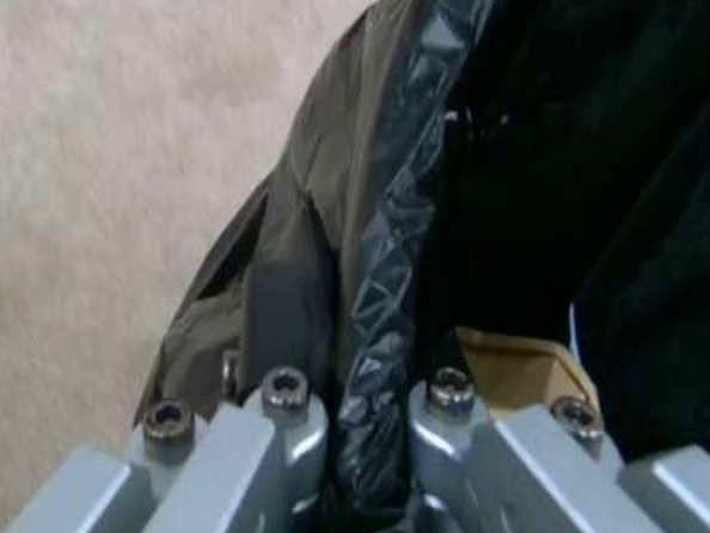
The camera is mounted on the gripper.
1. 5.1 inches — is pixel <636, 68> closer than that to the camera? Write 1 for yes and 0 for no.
0
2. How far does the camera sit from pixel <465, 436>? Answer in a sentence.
The estimated depth of pixel <465, 436> from the camera is 9.8 centimetres.
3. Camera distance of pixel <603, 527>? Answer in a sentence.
In this image, the depth of pixel <603, 527> is roughly 7.3 centimetres.
